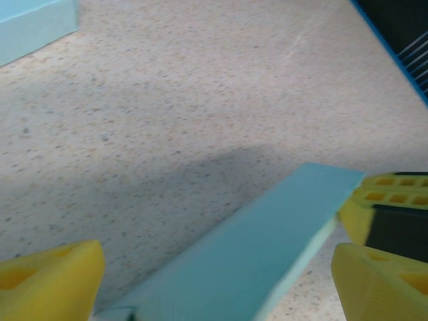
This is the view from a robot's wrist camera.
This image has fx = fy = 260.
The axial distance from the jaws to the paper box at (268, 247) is 2.3 centimetres.
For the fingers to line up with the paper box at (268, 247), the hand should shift 2.4 centimetres to the right.
